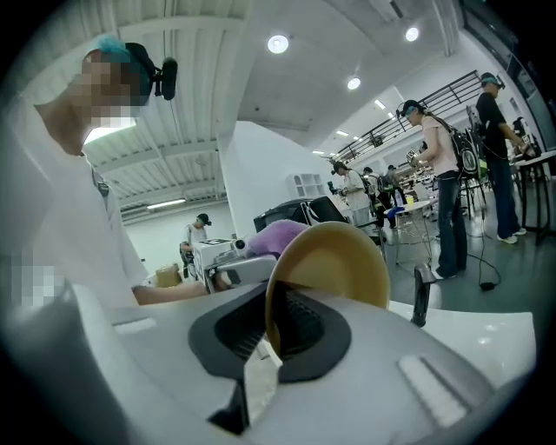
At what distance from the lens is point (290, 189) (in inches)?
128.75

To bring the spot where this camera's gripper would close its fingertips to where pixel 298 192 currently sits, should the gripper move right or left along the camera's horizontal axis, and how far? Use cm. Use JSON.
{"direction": "right", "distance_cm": 58.8}

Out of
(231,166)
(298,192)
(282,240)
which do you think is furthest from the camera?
(298,192)

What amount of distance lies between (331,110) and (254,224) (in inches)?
287.85

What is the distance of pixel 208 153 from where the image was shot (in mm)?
2513

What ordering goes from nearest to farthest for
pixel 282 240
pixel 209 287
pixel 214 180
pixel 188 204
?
pixel 282 240, pixel 209 287, pixel 214 180, pixel 188 204

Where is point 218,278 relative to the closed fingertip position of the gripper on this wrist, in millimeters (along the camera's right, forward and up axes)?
(-79, 77, -39)

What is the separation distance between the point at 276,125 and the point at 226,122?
5.861m

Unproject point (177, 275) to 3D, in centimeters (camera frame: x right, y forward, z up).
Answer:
(-322.4, 361.0, -189.7)

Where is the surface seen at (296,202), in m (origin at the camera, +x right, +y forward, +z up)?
(0.274, 1.607, 0.211)

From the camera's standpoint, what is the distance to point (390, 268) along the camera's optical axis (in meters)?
1.218

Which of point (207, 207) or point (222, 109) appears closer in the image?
point (222, 109)

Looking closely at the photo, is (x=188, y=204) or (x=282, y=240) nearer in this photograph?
(x=282, y=240)

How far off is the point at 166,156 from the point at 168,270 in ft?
11.736

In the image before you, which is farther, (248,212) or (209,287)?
(248,212)

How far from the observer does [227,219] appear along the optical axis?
516.4 cm

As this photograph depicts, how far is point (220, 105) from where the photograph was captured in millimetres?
1333

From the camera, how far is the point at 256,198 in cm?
280.2

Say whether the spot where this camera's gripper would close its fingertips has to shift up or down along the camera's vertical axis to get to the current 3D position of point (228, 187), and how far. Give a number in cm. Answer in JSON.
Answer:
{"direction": "up", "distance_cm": 51.6}

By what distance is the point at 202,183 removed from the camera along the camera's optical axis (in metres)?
3.715

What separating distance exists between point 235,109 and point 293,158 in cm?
240.3

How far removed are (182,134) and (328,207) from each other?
254.4cm

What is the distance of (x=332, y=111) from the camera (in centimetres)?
529.5

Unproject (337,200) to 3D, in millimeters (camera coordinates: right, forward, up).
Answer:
(1992, 3910, 594)

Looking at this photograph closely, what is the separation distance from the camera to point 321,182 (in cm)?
360.8

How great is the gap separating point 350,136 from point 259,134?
6.255 m

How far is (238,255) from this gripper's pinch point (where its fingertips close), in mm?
128
